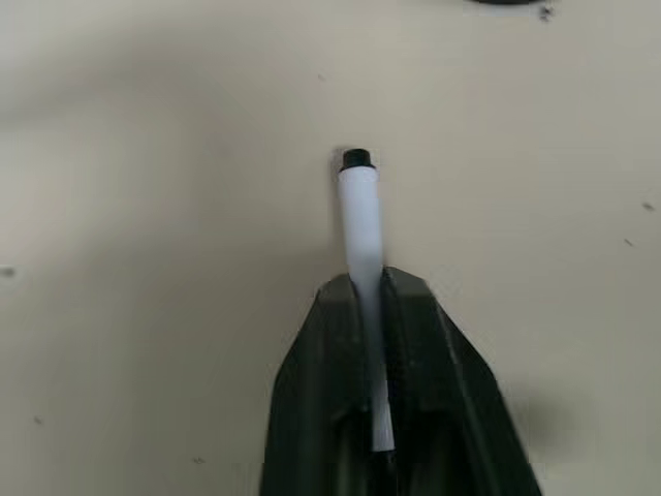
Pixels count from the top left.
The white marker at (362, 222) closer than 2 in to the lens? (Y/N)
N
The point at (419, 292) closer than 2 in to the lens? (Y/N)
N
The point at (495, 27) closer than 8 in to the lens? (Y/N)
Y
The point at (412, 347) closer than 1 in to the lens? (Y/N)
N
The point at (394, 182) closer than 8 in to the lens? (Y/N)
Y
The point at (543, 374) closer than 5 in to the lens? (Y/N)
Y
